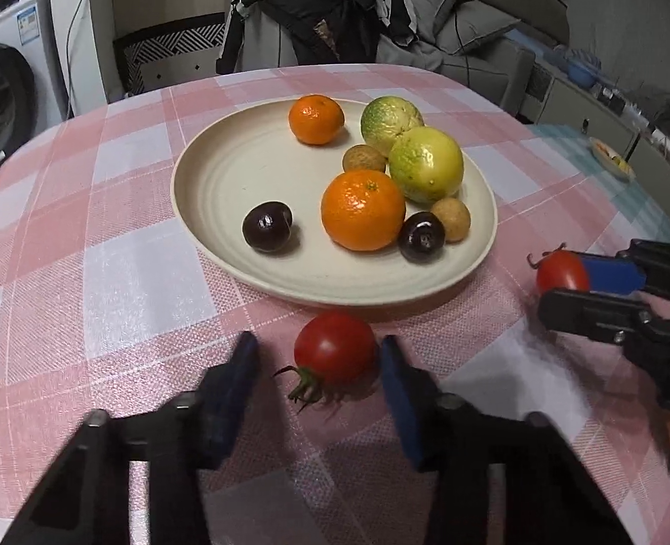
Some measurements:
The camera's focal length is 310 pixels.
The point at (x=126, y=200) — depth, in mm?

177 mm

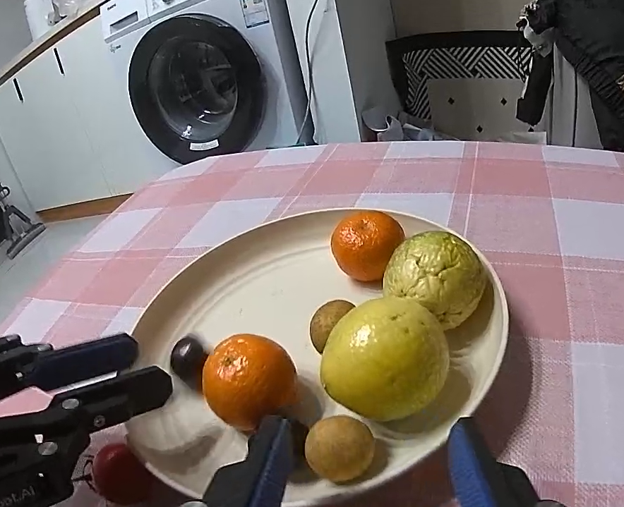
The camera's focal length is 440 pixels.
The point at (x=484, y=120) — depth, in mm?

1445 mm

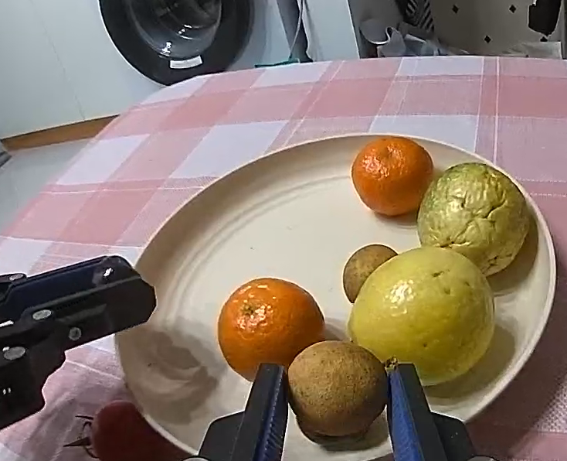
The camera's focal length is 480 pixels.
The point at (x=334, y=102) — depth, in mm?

377 mm

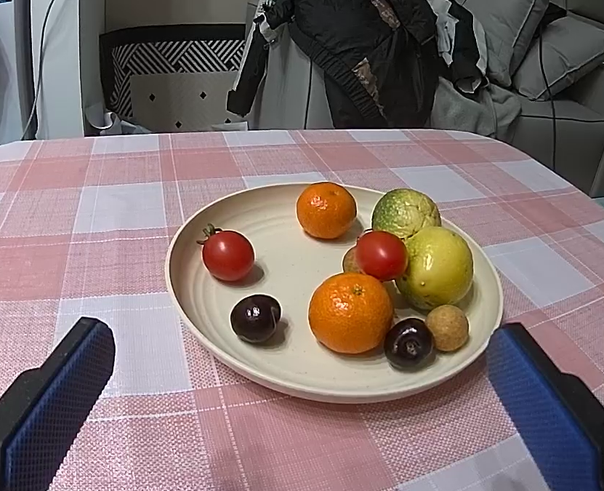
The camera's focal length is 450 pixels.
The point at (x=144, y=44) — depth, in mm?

1386 mm

